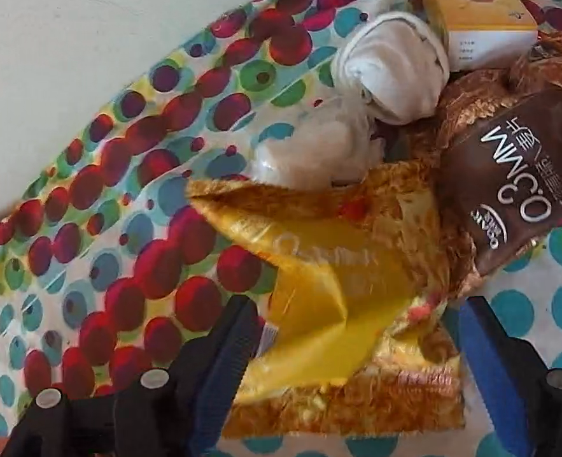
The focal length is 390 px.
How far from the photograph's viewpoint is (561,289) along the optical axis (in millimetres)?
154

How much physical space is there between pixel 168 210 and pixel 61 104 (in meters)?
0.122

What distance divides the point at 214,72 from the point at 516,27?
19.3cm

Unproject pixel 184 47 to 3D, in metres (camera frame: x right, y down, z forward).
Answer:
(-0.074, -0.126, 0.255)

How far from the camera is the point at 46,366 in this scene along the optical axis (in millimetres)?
219

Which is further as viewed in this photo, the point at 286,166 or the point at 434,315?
the point at 286,166

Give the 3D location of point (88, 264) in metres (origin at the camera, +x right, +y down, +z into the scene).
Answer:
(-0.127, 0.025, 0.234)

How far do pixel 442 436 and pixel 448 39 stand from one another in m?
0.192

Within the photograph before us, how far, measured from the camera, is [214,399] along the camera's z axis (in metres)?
0.082

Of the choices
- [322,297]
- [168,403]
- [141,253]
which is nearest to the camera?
[168,403]

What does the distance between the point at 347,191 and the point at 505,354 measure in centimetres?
9.5

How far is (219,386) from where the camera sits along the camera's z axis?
0.085 metres

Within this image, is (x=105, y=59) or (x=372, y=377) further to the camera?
(x=105, y=59)

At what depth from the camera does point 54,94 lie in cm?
23.1

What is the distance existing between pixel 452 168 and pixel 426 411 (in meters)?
0.108

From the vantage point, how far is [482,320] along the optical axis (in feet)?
0.299

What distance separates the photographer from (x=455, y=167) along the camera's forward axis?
0.153 metres

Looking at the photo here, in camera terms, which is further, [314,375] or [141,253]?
[141,253]

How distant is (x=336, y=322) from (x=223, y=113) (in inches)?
6.77

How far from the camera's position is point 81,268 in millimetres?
234

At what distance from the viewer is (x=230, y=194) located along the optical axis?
0.468ft

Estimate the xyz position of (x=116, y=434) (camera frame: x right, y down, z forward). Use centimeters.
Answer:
(-3.2, 3.8, 6.2)

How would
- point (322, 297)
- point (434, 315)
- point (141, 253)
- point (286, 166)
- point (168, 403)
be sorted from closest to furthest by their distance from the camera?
point (168, 403), point (322, 297), point (434, 315), point (286, 166), point (141, 253)
